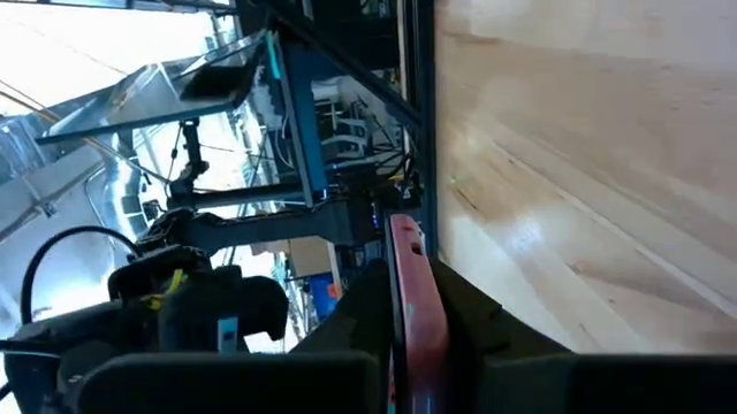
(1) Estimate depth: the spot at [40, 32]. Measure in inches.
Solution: 113.9 in
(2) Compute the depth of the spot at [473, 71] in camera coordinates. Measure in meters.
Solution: 0.380 m
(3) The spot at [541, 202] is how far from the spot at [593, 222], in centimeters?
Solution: 5.8 cm
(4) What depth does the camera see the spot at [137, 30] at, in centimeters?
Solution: 301.8 cm
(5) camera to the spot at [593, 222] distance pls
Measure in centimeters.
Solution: 23.4 cm
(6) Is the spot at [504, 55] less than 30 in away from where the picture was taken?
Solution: Yep
